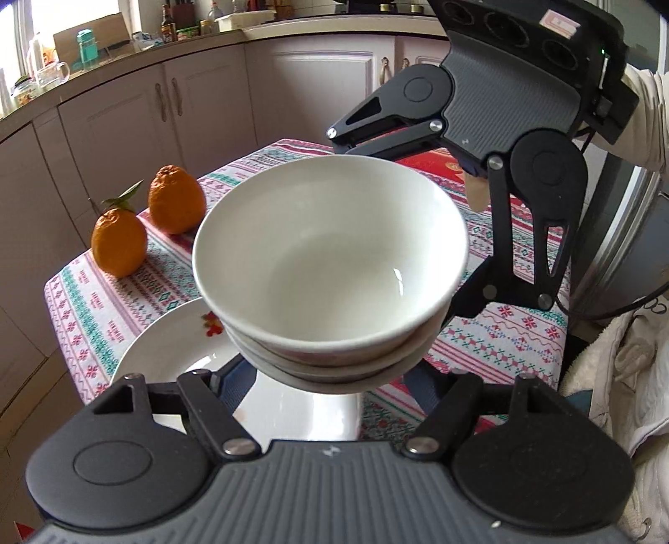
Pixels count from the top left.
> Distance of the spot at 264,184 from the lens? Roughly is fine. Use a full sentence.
The range from the camera to the spot at 264,184 is 15 centimeters.
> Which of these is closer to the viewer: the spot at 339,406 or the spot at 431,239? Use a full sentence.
Of the spot at 339,406 and the spot at 431,239, the camera is closer to the spot at 431,239.
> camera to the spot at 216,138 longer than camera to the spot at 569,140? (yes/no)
yes
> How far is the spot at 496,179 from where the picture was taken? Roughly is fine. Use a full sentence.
Looking through the camera, the spot at 496,179 is about 13 centimeters away.
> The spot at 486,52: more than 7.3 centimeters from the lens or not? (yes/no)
yes
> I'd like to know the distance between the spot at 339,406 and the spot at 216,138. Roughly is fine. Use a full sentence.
The real-world distance between the spot at 339,406 and the spot at 216,138 is approximately 119 centimeters.
